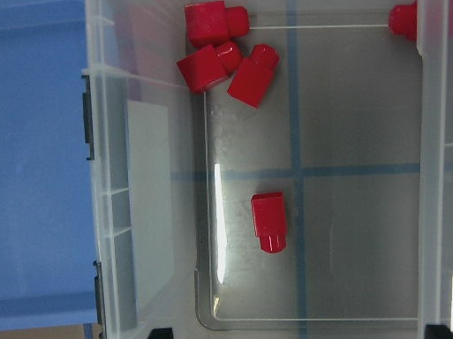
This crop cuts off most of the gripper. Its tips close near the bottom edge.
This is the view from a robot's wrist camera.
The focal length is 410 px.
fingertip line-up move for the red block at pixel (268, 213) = 0.4 inches to the left and 0.3 inches up
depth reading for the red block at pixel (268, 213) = 15.5 inches
